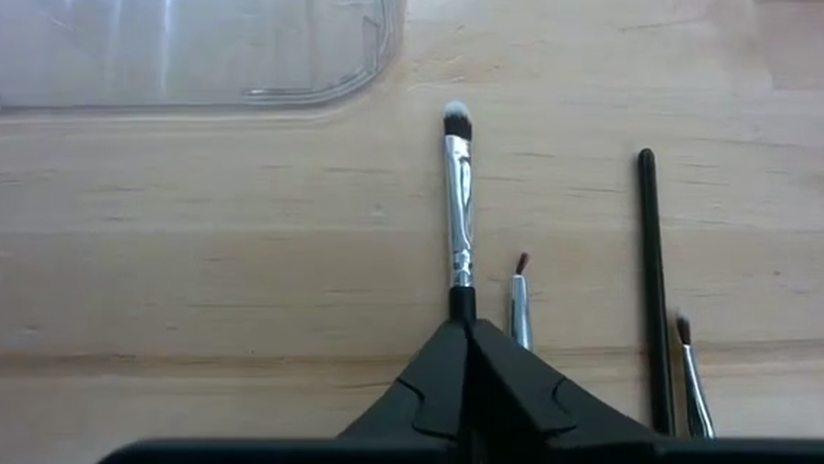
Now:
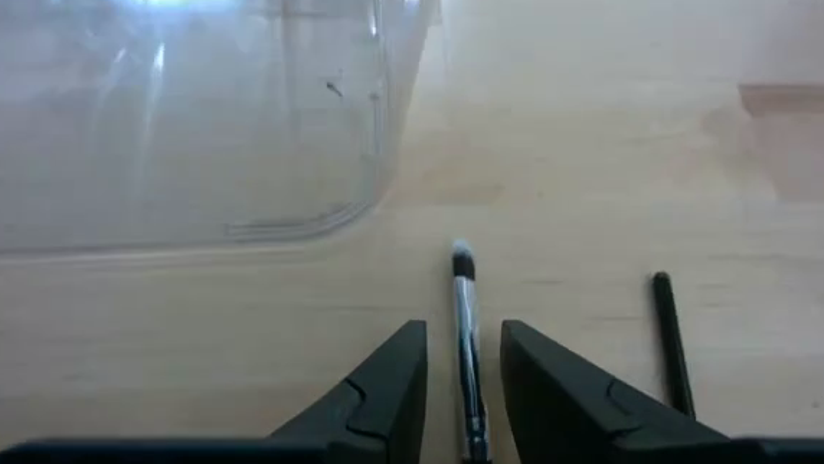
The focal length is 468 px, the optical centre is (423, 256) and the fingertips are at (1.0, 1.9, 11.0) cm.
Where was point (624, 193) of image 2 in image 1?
[620, 75]
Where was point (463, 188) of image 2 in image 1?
[466, 63]
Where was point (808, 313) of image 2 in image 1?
[786, 193]
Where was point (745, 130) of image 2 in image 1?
[748, 19]
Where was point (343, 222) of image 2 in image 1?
[351, 91]
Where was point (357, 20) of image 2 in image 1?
out of view
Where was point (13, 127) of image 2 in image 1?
out of view
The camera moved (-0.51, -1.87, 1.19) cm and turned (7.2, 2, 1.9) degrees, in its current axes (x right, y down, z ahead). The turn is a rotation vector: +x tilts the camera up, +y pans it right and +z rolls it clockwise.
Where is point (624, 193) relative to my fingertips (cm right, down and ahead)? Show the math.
Same point in image 1: (620, 75)
Lens distortion: small
Without the rotation = (620, 75) rotated by (-7.2, -2, -1.9) degrees = (589, 136)
Parallax in y = 136 - 193 = -57 px
Pixels from centre = 136 - 256 = -120 px
Depth = (focal length · move down - pixels from centre · move ahead) / parallax = (468 · (-1.87) - (-120) · 1.19) / (-57) = (-875.16 - (-142.8)) / (-57) = -732.36 / (-57) = 12.8 cm
Right of the camera = (x - centre x) · depth / focal length = (624 - 423) · 12.8 / 468 = 5.5 cm
Down from the camera = (y - centre y) · depth / focal length = (193 - 256) · 12.8 / 468 = -1.7 cm
Offset = (right, down, depth) - fingertips = (5.5, -1.7, 12.8) - (1.0, 1.9, 11.0) = (4.5, -3.6, 1.8) cm
If I closed now, would that point be between the fingertips? no
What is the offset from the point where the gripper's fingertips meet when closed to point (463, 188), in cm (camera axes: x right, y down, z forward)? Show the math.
Same point in image 1: (466, 63)
Lens distortion: small
Without the rotation = (466, 63) rotated by (-7.2, -2, -1.9) degrees = (443, 128)
Parallax in y = 128 - 188 = -60 px
Pixels from centre = 128 - 256 = -128 px
Depth = (focal length · move down - pixels from centre · move ahead) / parallax = (468 · (-1.87) - (-128) · 1.19) / (-60) = (-875.16 - (-152.32)) / (-60) = -722.84 / (-60) = 12.0 cm
Right of the camera = (x - centre x) · depth / focal length = (463 - 423) · 12.0 / 468 = 1.0 cm
Down from the camera = (y - centre y) · depth / focal length = (188 - 256) · 12.0 / 468 = -1.7 cm
Offset = (right, down, depth) - fingertips = (1.0, -1.7, 12.0) - (1.0, 1.9, 11.0) = (0.0, -3.6, 1.0) cm
If I closed now, would that point be between the fingertips? no
